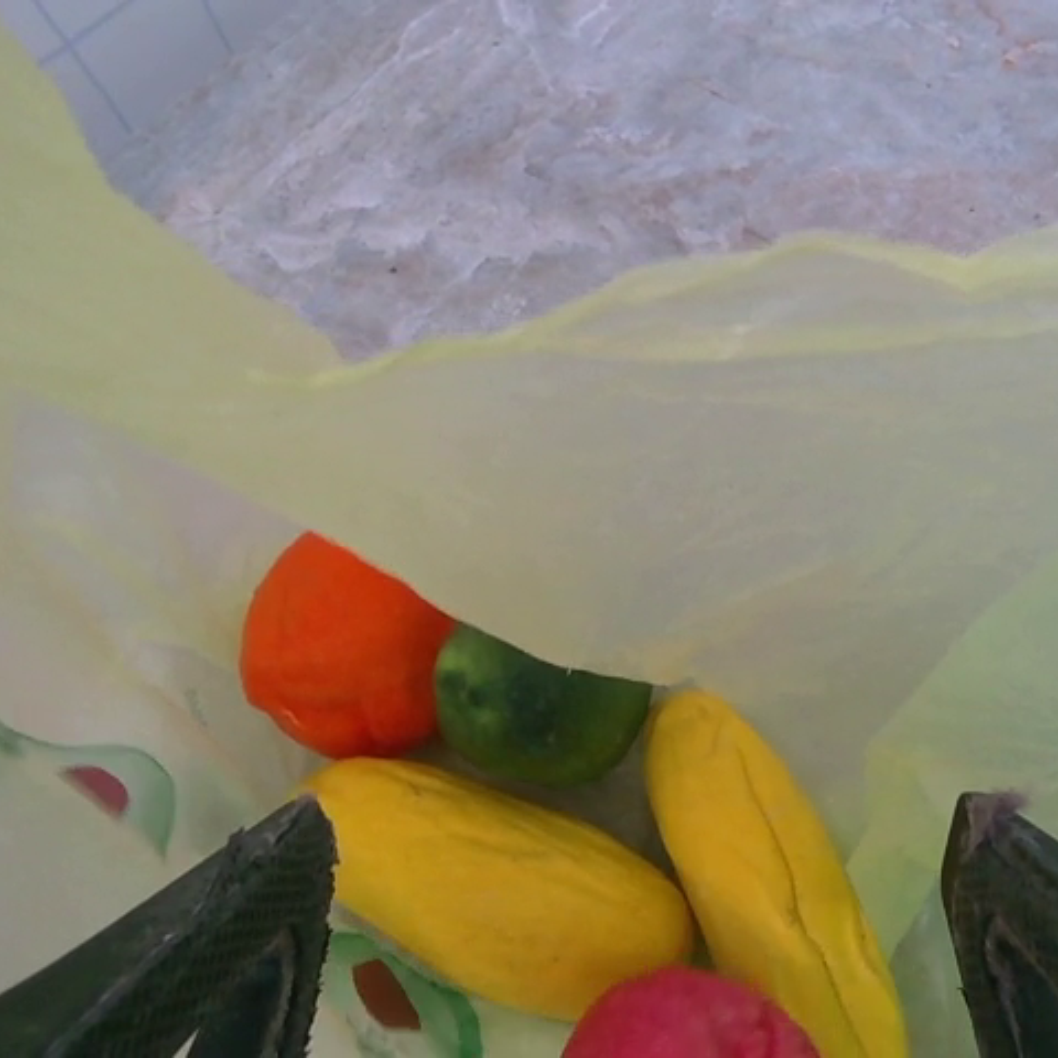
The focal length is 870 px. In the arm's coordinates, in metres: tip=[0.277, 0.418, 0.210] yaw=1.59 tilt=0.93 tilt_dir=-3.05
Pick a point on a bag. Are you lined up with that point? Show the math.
Bag: at (997, 622)
Spot straight below the gripper: (696, 927)
Gap right in the picture: about 0.105 m
Gap up in the picture: about 0.095 m
Picture right, in the arm's axes = (cos(yaw), sin(yaw)) = (cos(1.59), sin(1.59)) = (-0.019, 1.000)
Picture up, in the arm's axes = (-sin(yaw), cos(yaw)) = (-1.000, -0.019)
Move = gap right * picture right + gap up * picture up = 0.105 * (-0.019, 1.000) + 0.095 * (-1.000, -0.019) = (-0.097, 0.103) m
Target = tip + move = (0.277, 0.418) + (-0.097, 0.103) = (0.180, 0.521) m
Length of the move = sqrt((-0.097)^2 + 0.103^2) = 0.141 m
Lined up (within 0.02 m)? 0.141 >= 0.02, so no
